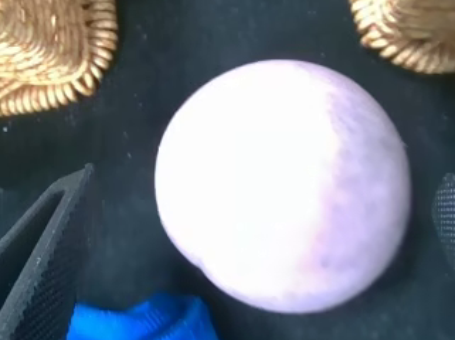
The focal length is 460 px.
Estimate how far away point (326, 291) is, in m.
0.117
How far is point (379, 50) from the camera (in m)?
0.144
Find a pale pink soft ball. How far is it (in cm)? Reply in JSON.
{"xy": [284, 186], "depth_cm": 10.3}
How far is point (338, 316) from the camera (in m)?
0.152
